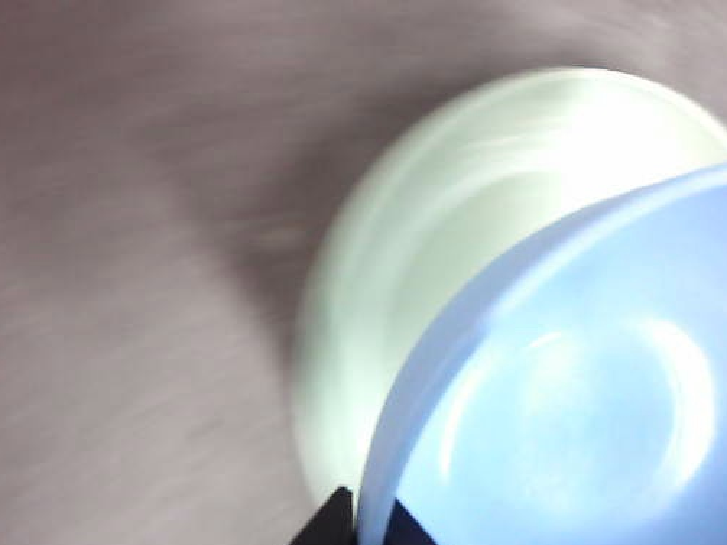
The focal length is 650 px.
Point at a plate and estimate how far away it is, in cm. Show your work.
Position in the image: (469, 217)
Endpoints: (291, 390), (648, 81)
Span in the image = sqrt((648 - 291)^2 + (390 - 81)^2) = 472 px
Physical span: about 16.6 cm
Distance = focal length * physical span / span in the image = 650 * 16.6 / 472 = 22.9 cm
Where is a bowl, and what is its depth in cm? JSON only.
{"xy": [613, 450], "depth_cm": 17.5}
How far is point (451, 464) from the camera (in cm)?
16.5
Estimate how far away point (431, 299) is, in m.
0.24
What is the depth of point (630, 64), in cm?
25.9
